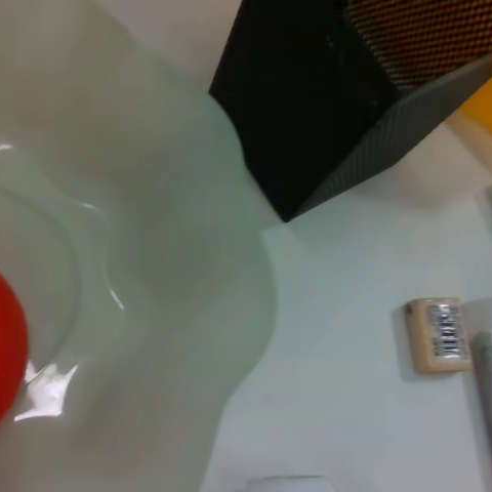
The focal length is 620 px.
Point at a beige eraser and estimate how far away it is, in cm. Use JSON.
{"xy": [436, 323], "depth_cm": 27.4}
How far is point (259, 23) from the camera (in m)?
0.227
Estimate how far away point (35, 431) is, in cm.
22.9
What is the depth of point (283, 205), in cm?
27.9
